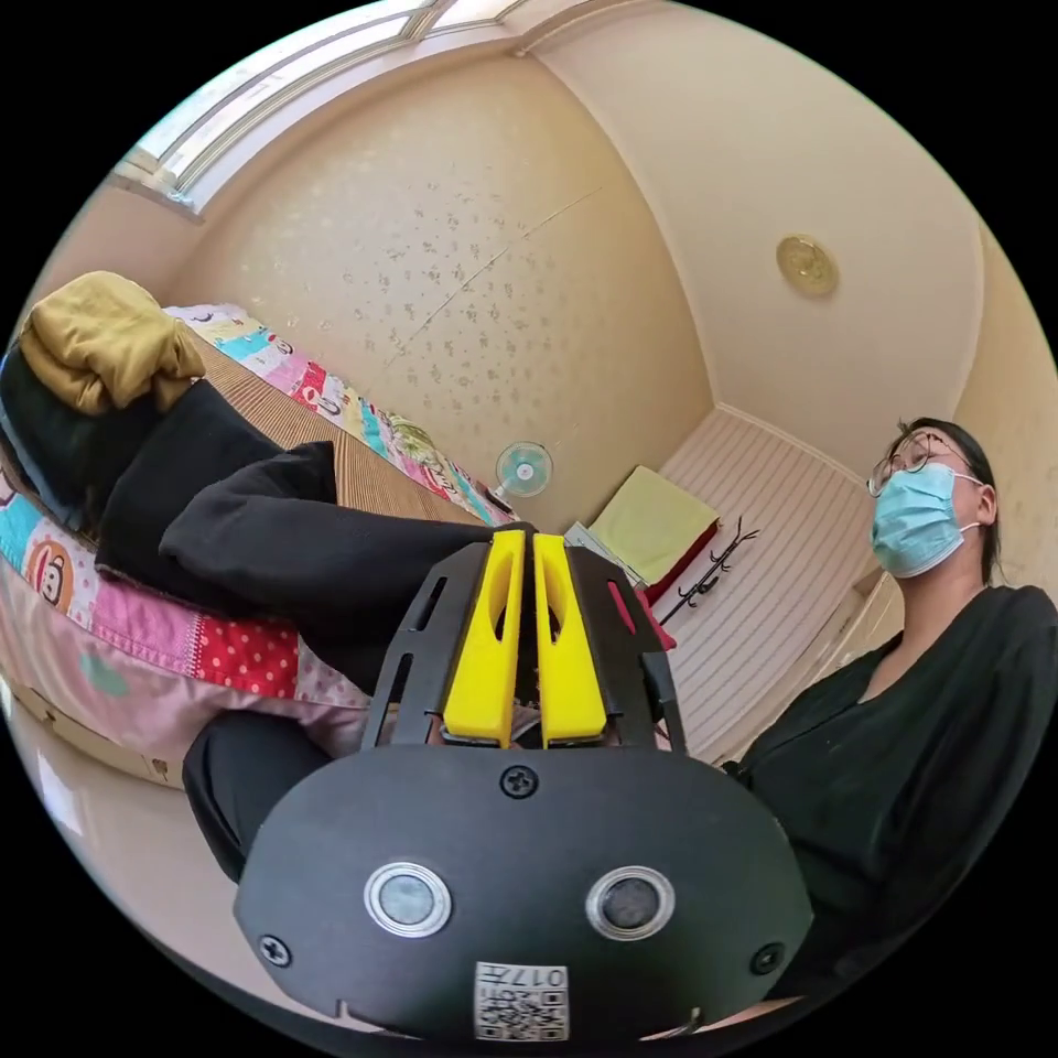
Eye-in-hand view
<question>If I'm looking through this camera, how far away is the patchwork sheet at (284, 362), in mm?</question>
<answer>893</answer>
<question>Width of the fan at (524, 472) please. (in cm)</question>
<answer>34.6</answer>
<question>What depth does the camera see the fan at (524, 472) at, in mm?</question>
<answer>1923</answer>
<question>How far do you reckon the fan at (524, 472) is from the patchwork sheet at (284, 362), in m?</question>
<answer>1.428</answer>
